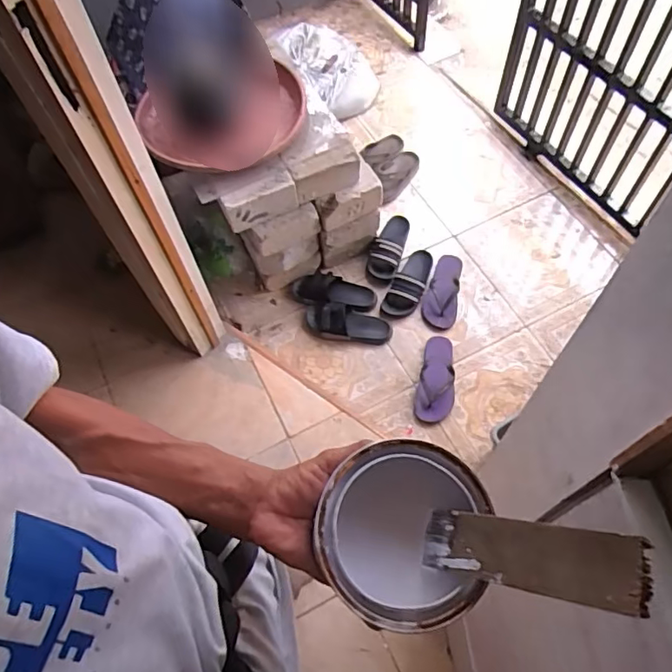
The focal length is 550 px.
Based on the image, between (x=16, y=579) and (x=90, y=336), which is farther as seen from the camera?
(x=90, y=336)

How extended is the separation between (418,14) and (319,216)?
1.370m

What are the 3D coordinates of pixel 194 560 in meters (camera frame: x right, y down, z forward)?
(-0.097, 0.154, 0.378)

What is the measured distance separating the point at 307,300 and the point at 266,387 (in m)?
0.338

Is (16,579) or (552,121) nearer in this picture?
(16,579)

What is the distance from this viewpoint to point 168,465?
435mm

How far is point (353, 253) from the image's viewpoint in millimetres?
1803

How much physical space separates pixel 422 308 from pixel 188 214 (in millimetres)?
795

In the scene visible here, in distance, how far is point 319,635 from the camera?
4.122 ft

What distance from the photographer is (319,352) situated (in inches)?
65.62

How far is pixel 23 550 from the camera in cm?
23.3

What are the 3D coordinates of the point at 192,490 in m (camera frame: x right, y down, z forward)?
(-0.112, 0.121, 0.431)

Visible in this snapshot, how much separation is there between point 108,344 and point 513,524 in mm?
1587

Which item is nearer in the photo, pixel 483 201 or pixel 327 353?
pixel 327 353

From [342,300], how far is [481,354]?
45.1cm

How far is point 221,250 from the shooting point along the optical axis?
5.646 feet

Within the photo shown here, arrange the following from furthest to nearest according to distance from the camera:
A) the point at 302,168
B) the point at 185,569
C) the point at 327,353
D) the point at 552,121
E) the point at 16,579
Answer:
1. the point at 552,121
2. the point at 327,353
3. the point at 302,168
4. the point at 185,569
5. the point at 16,579

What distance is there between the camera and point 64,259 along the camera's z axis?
74.04 inches

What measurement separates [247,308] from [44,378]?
1.366m

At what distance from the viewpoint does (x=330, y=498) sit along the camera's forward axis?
32.1cm

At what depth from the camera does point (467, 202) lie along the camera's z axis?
74.86 inches

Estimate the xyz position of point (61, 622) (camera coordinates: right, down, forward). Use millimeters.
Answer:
(-122, 127, 244)

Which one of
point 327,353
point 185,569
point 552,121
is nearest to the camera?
point 185,569
